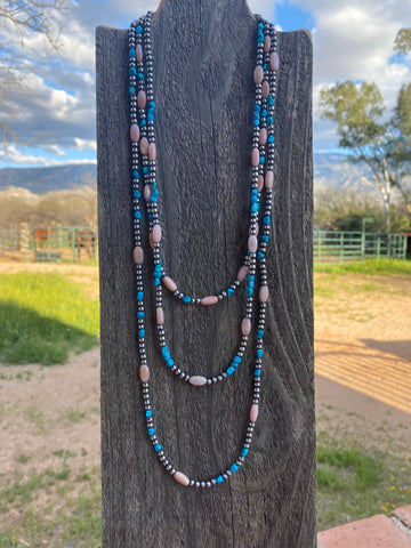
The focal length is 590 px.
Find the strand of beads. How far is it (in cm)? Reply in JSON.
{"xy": [150, 177], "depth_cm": 44.4}
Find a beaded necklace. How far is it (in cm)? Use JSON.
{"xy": [155, 231], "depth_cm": 44.2}
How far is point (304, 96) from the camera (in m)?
0.458
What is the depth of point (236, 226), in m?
0.456
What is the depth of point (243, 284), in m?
0.459
